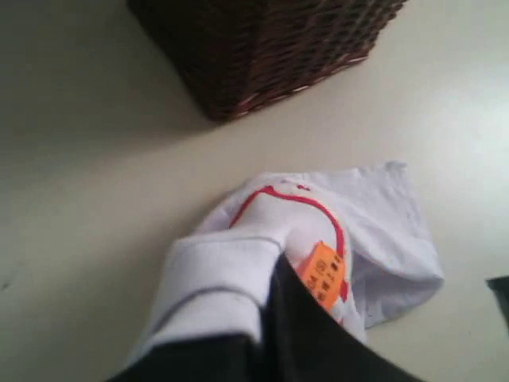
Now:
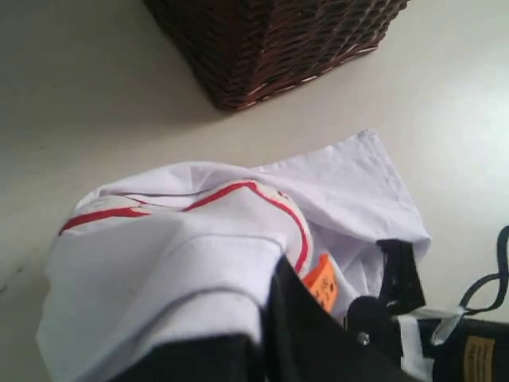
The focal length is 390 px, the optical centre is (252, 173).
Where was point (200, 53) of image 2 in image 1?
[189, 64]
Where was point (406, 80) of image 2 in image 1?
[397, 89]
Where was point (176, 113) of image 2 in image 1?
[166, 124]
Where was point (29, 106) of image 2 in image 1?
[15, 118]
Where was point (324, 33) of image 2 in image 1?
[315, 43]
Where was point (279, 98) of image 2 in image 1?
[271, 108]
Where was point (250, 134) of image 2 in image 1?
[242, 144]
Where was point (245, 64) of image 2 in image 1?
[235, 74]
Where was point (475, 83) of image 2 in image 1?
[467, 91]
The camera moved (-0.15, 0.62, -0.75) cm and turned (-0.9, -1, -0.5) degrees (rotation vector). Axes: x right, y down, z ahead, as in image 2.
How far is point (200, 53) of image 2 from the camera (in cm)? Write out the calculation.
Match in image 1: (189, 64)
Lens distortion: small
Without the rotation = (189, 64) rotated by (0.9, 1, 0.5) degrees = (197, 57)
Shift in y = 57 - 53 = 4 px, too small to triangulate
Estimated depth: about 46.0 cm
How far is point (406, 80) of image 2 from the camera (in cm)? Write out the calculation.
Match in image 1: (397, 89)
Lens distortion: small
Without the rotation = (397, 89) rotated by (0.9, 1, 0.5) degrees = (406, 83)
Shift in y = 83 - 80 = 3 px, too small to triangulate
Estimated depth: about 56.6 cm
